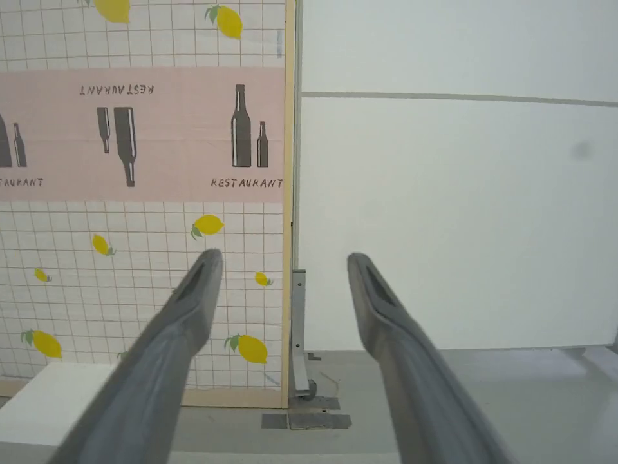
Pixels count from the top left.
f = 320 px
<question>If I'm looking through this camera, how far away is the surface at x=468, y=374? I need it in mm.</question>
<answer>1082 millimetres.</answer>
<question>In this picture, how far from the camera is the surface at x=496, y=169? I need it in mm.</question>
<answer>983 millimetres.</answer>
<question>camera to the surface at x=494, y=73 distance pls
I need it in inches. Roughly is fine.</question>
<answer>36 inches.</answer>
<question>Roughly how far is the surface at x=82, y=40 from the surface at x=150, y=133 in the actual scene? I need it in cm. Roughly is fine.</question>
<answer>24 centimetres.</answer>
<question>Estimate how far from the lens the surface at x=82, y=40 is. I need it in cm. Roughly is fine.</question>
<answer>64 centimetres.</answer>
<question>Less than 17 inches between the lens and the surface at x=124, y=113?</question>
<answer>No.</answer>
